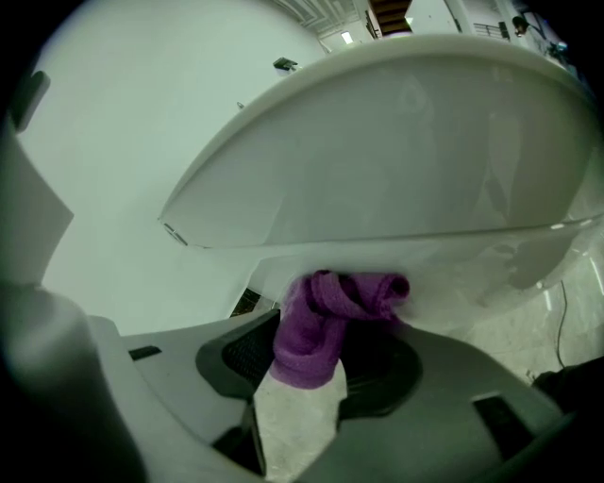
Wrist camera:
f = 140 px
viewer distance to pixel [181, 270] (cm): 39.9
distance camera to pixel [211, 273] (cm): 49.0
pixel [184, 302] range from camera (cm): 39.4
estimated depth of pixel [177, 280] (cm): 38.5
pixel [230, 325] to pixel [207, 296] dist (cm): 54.6
